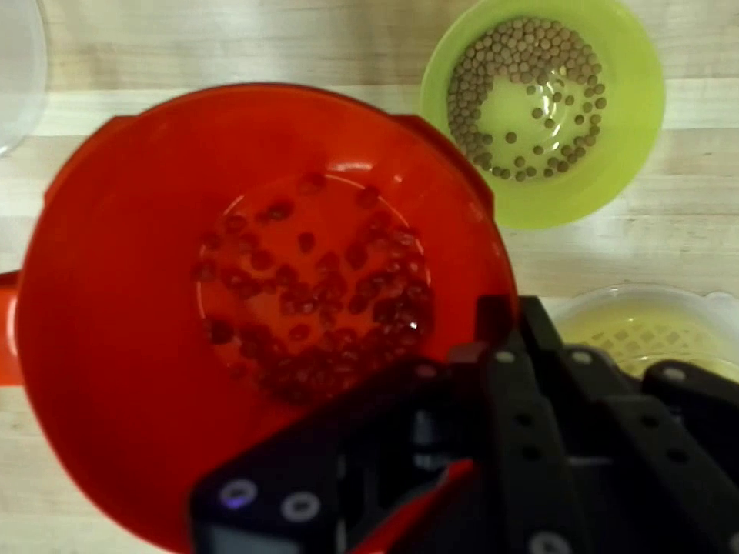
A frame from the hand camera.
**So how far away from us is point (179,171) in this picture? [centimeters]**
approx. 18.2 centimeters

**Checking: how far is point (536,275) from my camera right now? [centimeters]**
approx. 35.3 centimeters

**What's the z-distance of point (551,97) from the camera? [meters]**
approx. 0.306 meters

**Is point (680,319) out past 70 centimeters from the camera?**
nope

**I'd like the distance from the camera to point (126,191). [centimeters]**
approx. 17.6 centimeters

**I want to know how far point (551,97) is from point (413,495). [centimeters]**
approx. 25.5 centimeters

